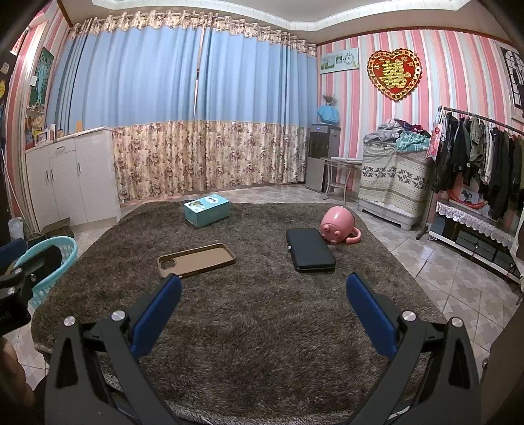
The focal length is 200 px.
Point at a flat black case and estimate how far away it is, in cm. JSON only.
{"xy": [309, 250], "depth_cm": 39.9}
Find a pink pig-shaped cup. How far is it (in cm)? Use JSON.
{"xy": [339, 225], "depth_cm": 43.7}
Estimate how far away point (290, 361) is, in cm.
18.7
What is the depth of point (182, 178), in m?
2.361
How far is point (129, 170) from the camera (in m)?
1.974
